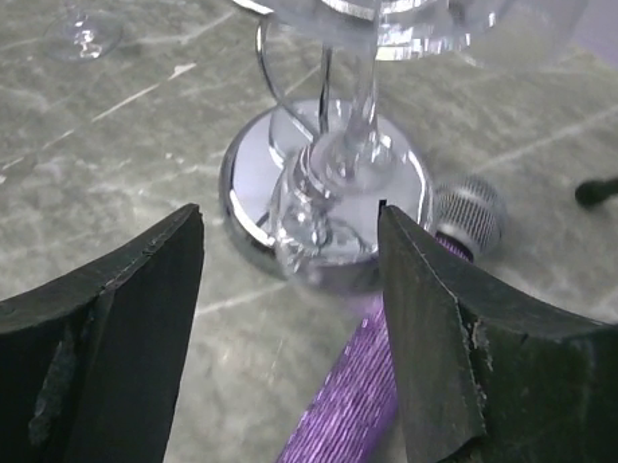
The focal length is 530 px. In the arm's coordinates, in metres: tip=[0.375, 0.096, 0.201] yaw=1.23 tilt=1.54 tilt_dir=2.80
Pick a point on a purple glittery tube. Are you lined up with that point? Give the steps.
Purple glittery tube: at (341, 428)
Spot straight below the gripper: (296, 392)
Gap right in the picture: about 0.023 m
Gap up in the picture: about -0.025 m
Picture right, in the arm's axes = (cos(yaw), sin(yaw)) = (cos(1.23), sin(1.23)) = (0.334, 0.942)
Picture up, in the arm's axes = (-sin(yaw), cos(yaw)) = (-0.942, 0.334)
Move = gap right * picture right + gap up * picture up = 0.023 * (0.334, 0.942) + (-0.025) * (-0.942, 0.334) = (0.031, 0.013) m
Target = tip + move = (0.375, 0.096) + (0.031, 0.013) = (0.406, 0.109) m
Distance to move = sqrt(0.031^2 + 0.013^2) = 0.034 m
Lined up (within 0.02 m)? 0.034 >= 0.02, so no
